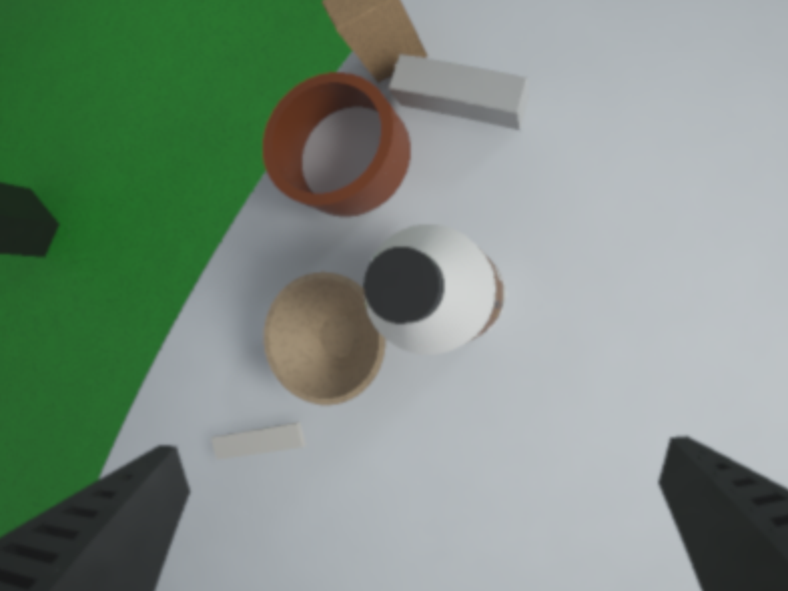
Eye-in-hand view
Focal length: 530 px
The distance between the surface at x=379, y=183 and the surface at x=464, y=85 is 0.08 m.
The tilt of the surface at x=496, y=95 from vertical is 89°.
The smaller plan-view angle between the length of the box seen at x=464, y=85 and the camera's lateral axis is 16°.
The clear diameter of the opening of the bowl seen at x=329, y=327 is 0.08 m.
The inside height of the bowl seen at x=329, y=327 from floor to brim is 0.03 m.
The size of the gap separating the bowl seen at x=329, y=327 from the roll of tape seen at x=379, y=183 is 0.04 m.
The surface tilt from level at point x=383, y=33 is 90°.
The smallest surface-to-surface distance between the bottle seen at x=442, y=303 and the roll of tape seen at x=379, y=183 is 0.05 m.
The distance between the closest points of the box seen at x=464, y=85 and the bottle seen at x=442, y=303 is 0.09 m.
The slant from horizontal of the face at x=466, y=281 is 60°.
